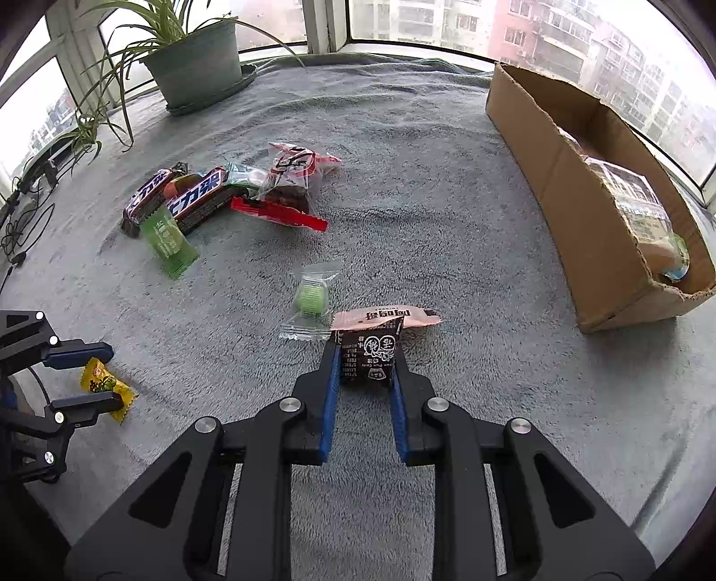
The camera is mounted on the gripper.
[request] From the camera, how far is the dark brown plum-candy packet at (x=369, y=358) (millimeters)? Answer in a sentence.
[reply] The dark brown plum-candy packet at (x=369, y=358) is at a depth of 110 mm.
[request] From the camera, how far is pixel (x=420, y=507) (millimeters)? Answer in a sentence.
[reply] Pixel (x=420, y=507) is at a depth of 90 mm.
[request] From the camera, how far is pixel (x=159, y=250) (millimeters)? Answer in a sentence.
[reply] Pixel (x=159, y=250) is at a depth of 146 mm.
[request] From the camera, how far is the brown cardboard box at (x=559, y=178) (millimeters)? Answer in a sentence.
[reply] The brown cardboard box at (x=559, y=178) is at a depth of 135 mm.
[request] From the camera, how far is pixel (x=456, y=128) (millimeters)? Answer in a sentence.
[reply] Pixel (x=456, y=128) is at a depth of 216 mm.
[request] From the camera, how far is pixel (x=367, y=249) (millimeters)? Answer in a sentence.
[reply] Pixel (x=367, y=249) is at a depth of 155 mm.
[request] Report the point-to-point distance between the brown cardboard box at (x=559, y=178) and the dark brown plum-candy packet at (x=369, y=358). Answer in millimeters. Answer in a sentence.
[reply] The distance from the brown cardboard box at (x=559, y=178) to the dark brown plum-candy packet at (x=369, y=358) is 161 mm.
